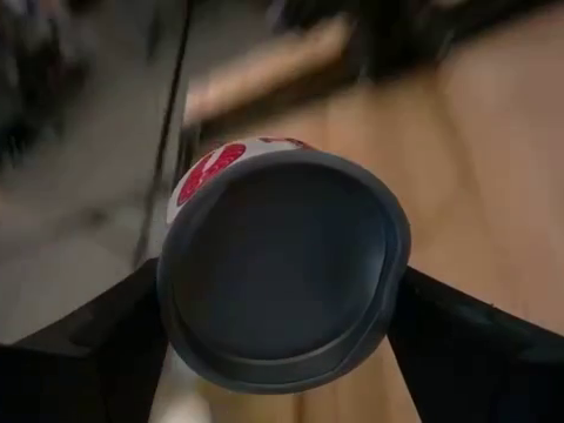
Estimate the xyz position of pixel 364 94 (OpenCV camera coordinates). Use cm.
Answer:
(11.8, -16.9, 56.2)

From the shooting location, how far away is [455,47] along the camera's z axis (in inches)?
20.45

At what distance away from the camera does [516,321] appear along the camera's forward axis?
0.074 meters

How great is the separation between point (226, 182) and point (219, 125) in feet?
2.115

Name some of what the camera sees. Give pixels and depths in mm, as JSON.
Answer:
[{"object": "can", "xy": [280, 273], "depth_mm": 99}]

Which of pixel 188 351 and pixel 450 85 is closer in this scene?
pixel 188 351

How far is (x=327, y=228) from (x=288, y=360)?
0.038m

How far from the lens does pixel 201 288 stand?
0.310ft

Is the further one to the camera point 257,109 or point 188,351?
point 257,109

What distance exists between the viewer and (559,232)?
0.356 m

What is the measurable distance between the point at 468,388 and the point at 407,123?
466 mm

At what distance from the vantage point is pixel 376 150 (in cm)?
49.8

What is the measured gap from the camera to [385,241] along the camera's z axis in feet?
0.317

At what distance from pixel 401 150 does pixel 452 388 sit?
17.05 inches

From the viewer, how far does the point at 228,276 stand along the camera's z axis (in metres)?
0.096

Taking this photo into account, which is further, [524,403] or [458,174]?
[458,174]

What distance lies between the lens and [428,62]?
53.4 cm

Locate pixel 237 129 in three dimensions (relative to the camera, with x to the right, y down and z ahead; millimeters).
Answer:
(-78, -142, 662)
